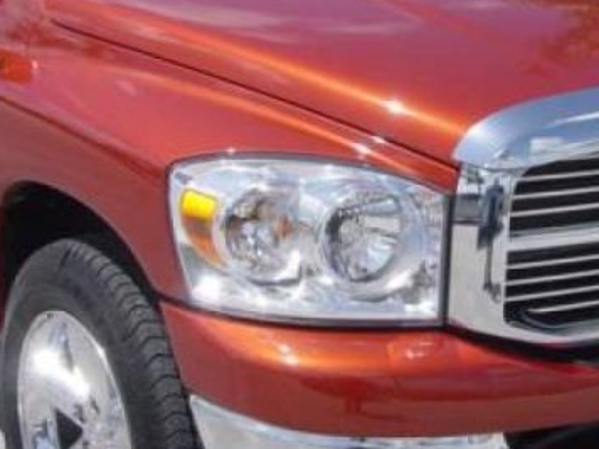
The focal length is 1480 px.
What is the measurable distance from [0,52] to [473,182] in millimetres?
1366

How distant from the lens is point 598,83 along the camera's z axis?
9.08 ft

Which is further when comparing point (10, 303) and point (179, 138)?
point (10, 303)

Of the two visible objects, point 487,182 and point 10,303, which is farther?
point 10,303

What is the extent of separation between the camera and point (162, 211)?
280cm

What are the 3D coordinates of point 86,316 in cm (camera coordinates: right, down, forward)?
(-43, 19, 303)

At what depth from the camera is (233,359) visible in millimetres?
2642

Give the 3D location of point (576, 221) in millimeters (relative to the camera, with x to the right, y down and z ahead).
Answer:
(503, -6, 2693)

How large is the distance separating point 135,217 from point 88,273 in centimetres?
22

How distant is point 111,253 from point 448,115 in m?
0.83

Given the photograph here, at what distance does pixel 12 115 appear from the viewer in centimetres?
333

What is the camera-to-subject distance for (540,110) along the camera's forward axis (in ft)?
8.70

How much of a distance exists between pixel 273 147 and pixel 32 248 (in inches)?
42.1

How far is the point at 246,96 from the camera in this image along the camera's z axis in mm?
2852

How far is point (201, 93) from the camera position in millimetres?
2912

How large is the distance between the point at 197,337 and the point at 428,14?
2.91 feet

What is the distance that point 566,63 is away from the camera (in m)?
2.85

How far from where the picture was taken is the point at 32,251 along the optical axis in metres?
3.59

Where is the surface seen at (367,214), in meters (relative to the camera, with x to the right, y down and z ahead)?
(0.12, -0.02, 2.65)

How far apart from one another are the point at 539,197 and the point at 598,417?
42cm
